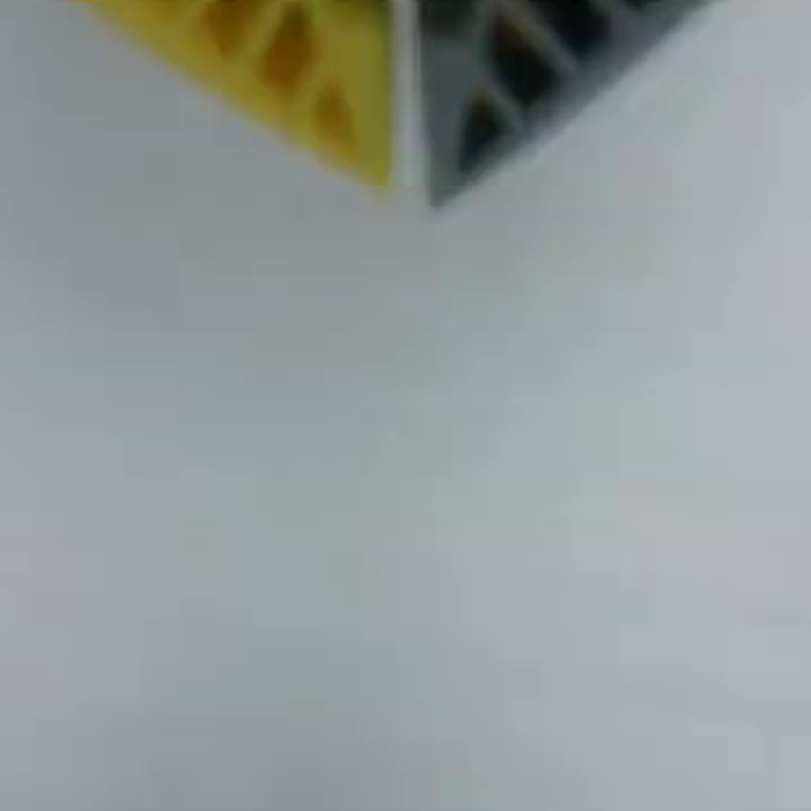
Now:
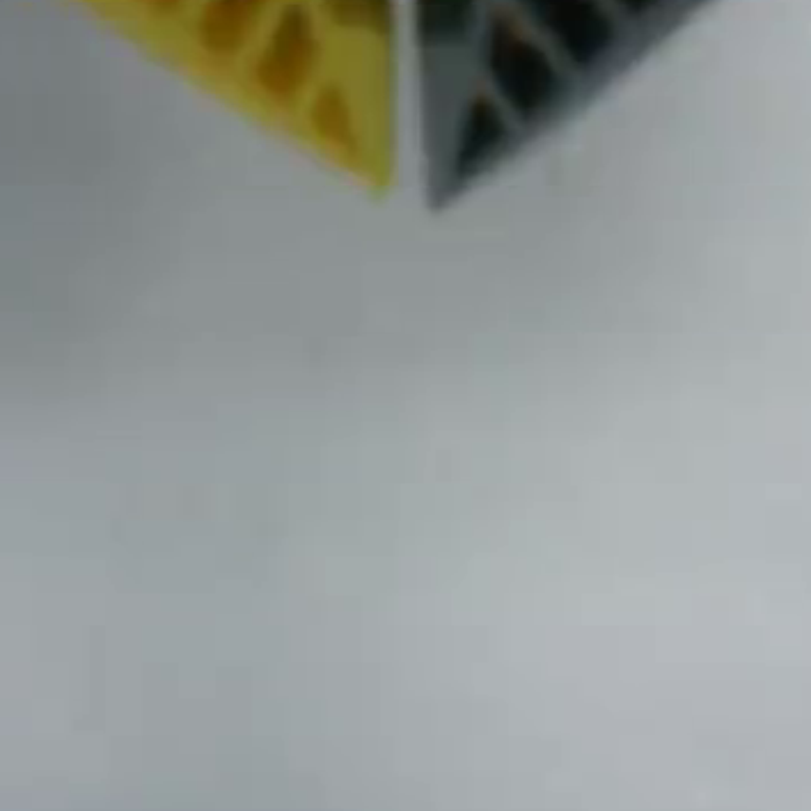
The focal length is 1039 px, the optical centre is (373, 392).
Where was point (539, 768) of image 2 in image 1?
out of view
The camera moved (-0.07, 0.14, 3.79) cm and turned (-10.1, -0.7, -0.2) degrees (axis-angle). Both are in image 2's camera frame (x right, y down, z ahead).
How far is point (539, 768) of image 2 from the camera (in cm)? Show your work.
Match in image 1: out of view, so can't triangulate
Depth by eye ~ 15.6 cm
